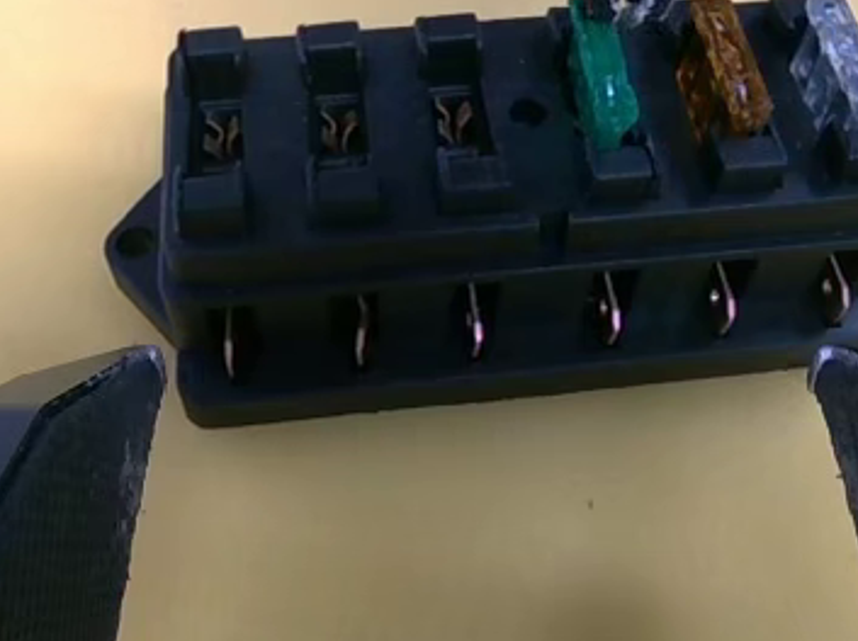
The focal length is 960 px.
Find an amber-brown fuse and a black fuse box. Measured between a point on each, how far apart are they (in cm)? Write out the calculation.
Amber-brown fuse: at (725, 93), depth ~ 12.6 cm
Black fuse box: at (385, 222), depth ~ 12.3 cm
Offset across the image ~ 4.8 cm
Depth offset = 12.6 - 12.3 = 0.3 cm
Distance = sqrt(offset across the image**2 + depth offset**2) = sqrt(4.8**2 + 0.3**2) = 4.8 cm
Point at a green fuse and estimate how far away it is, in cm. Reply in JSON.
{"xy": [601, 86], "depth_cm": 12.7}
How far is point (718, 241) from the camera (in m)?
0.130
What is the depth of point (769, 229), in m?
0.129
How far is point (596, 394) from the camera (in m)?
0.145
